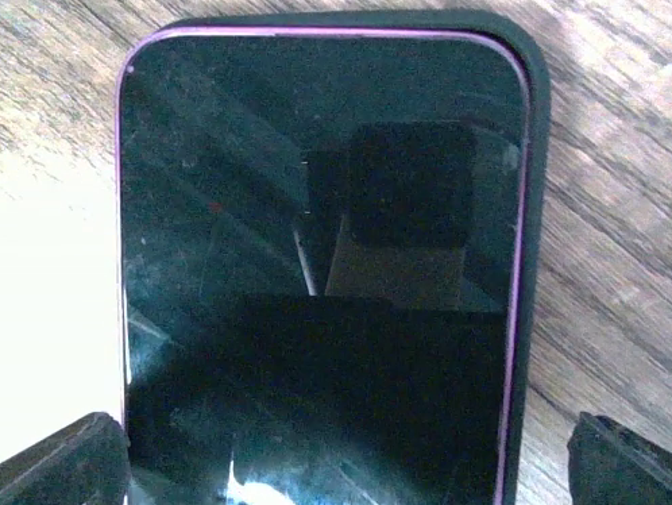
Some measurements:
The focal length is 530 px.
(1) Report the distance the phone at pixel (331, 181) lies ahead of the fingertips along the gripper's heading.
Solution: 15 mm
(2) Tell me the sideways distance I'd have to cover to line up with the phone at pixel (331, 181).
Solution: left by 3 mm
(3) Compute the up-down displacement of the phone at pixel (331, 181) from the gripper's pointing axis in the gripper's own frame.
Solution: up by 45 mm
